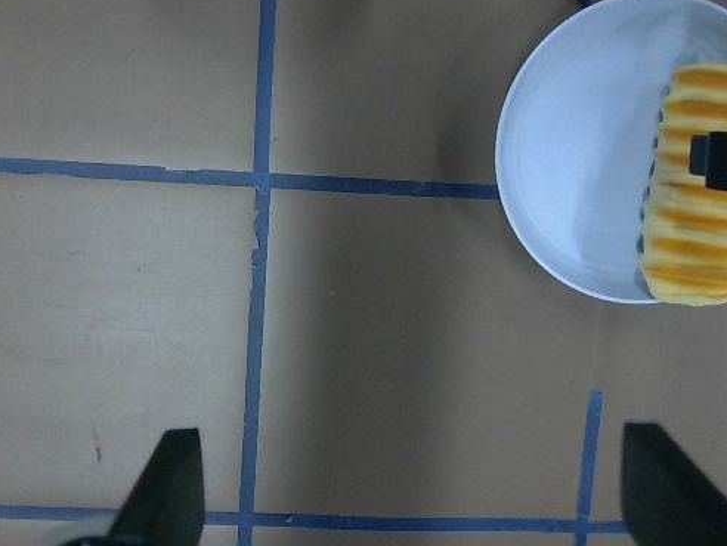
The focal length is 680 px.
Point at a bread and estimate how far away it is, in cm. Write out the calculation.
Pixel: (696, 227)
Edge pixels: (690, 303), (717, 65)
Span in pixels = √((717 − 690)² + (303 − 65)²) = 240 px
Actual span ≈ 14.8 cm
Depth = focal length × actual span / span in pixels = 680 × 14.8 / 240 = 41.9 cm
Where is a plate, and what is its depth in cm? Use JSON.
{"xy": [575, 142], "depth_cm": 45.6}
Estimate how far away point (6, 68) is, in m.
0.43
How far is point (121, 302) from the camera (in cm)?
45.7
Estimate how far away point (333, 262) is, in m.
0.46
